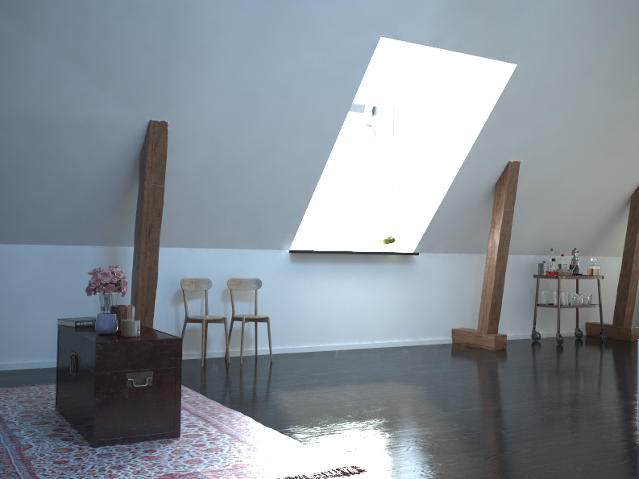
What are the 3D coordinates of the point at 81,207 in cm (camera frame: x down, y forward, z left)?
(-25, 542, 181)

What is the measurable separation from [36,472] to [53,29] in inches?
110

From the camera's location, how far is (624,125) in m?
7.31

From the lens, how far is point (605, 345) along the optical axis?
7.64 m

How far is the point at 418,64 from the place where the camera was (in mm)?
6203

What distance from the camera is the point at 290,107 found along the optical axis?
5.55 m

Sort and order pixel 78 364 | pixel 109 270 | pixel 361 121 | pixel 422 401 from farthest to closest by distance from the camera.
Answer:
pixel 361 121
pixel 422 401
pixel 109 270
pixel 78 364

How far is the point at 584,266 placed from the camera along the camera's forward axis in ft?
28.5

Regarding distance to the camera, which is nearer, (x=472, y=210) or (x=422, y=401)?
(x=422, y=401)

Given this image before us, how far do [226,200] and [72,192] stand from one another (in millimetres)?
1246

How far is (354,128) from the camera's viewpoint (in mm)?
12907

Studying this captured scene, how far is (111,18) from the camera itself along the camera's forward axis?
455 cm

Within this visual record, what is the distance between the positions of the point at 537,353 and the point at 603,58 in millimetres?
2822

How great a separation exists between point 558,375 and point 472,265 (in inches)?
89.7

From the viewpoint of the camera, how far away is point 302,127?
5.73 metres

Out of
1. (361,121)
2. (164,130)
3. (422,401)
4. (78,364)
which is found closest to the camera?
(78,364)

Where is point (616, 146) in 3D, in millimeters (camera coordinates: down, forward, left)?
(-974, 7477, -3087)

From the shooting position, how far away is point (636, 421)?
410 cm

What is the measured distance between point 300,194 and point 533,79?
231 centimetres

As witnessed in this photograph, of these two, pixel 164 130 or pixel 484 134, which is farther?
pixel 484 134

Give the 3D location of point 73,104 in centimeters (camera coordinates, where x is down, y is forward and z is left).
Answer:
(-92, 484, 167)

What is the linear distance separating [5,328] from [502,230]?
15.0ft
